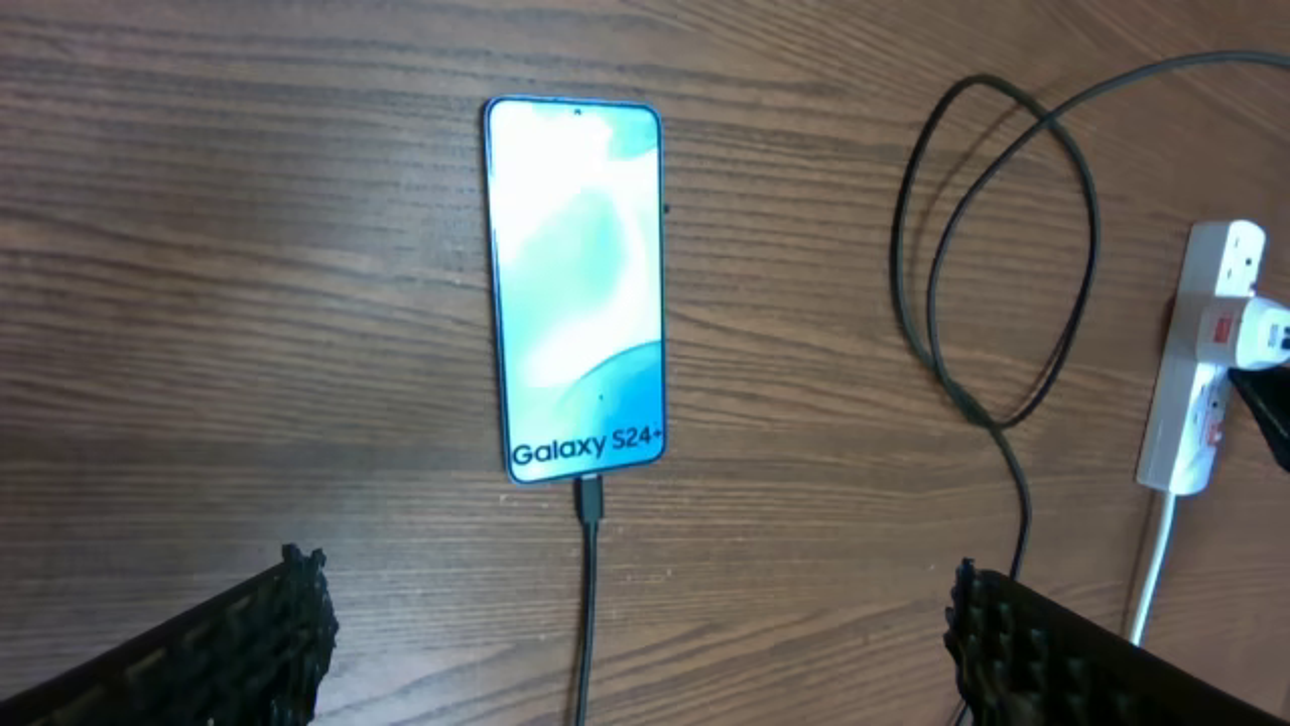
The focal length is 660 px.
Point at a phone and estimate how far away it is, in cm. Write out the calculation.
Location: (575, 150)
Opposite edges: (571, 98), (586, 473)
Span in the image = √((586 − 571)² + (473 − 98)²) = 375 px
True span ≈ 15.8 cm
Depth = focal length × true span / span in the image = 660 × 15.8 / 375 = 27.8 cm
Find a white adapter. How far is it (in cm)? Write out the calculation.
Location: (1224, 245)
Opposite edges: (1169, 492), (1230, 223)
Span in the image = √((1230 − 1169)² + (492 − 223)²) = 276 px
True span ≈ 20.1 cm
Depth = focal length × true span / span in the image = 660 × 20.1 / 276 = 48.1 cm
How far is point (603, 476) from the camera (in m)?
0.305
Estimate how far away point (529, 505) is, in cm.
29.2
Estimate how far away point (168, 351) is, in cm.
22.4
